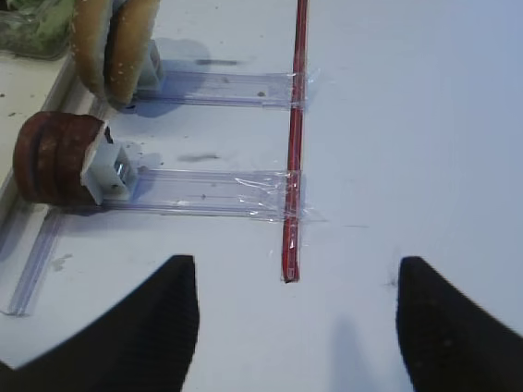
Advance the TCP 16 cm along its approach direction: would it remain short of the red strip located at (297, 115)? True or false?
true

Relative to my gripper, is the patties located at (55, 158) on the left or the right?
Hmm, left.

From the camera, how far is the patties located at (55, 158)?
I'd say 24.7 cm.

